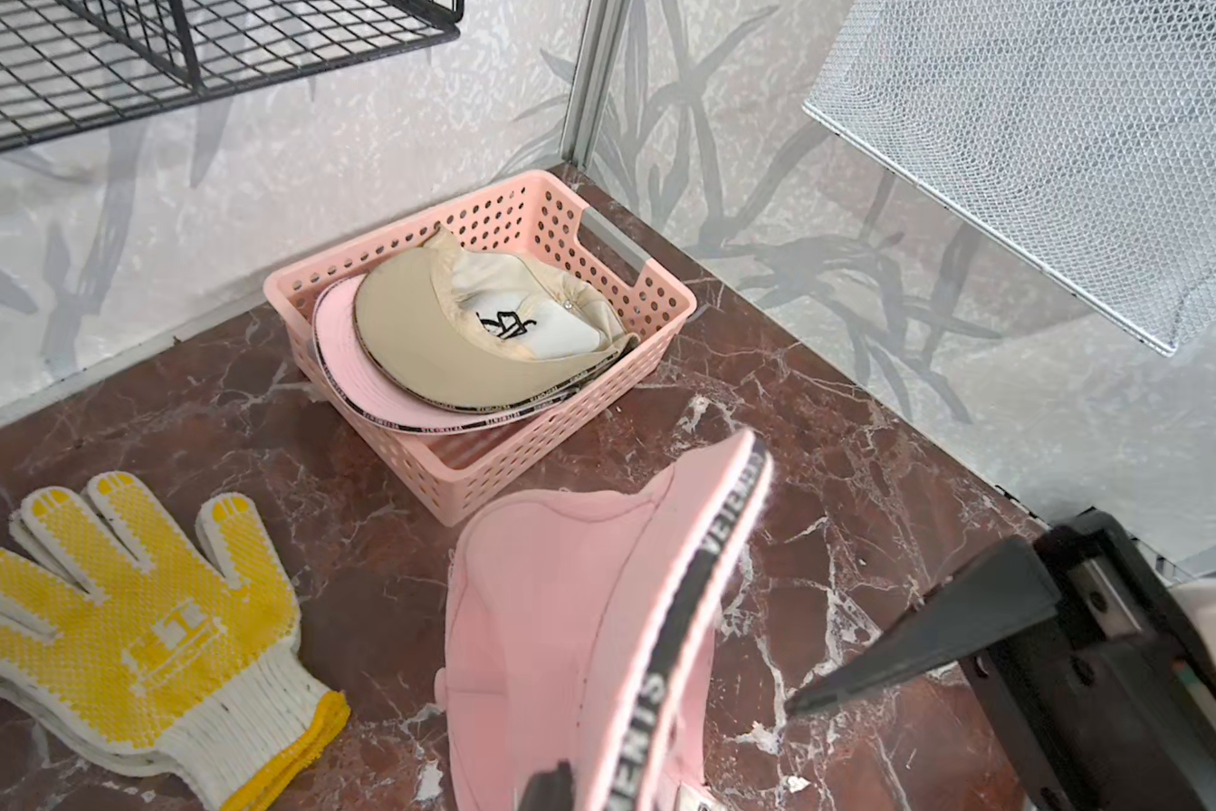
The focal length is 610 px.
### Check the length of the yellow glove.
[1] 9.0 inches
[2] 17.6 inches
1

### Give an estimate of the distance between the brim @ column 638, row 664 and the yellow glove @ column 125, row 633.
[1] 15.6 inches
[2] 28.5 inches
1

